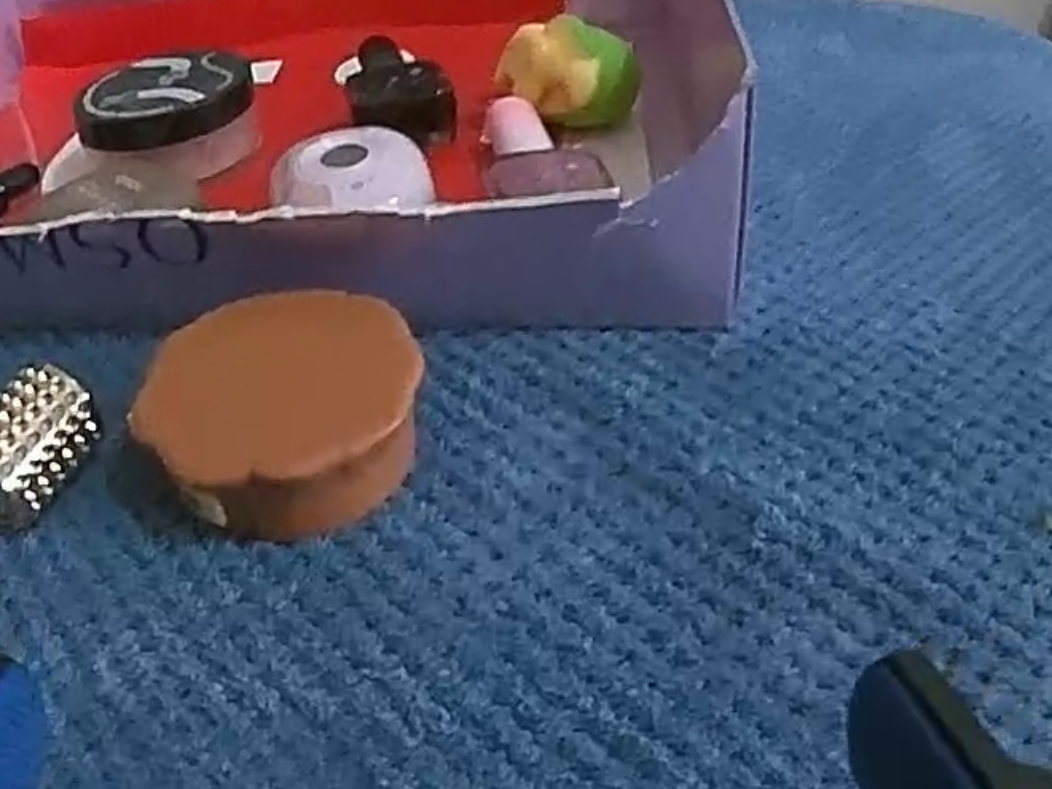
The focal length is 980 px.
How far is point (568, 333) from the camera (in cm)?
23.8
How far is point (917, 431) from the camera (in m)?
0.201
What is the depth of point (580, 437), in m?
0.209
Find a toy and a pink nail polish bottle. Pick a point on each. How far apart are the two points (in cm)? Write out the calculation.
Toy: pixel (568, 69), depth: about 30.2 cm
Pink nail polish bottle: pixel (523, 163), depth: about 26.4 cm
Offset across the image: about 4.4 cm
Depth offset = 30.2 - 26.4 = 3.8 cm
Distance = sqrt(offset across the image^2 + depth offset^2) = sqrt(4.4^2 + 3.8^2) = 5.8 cm
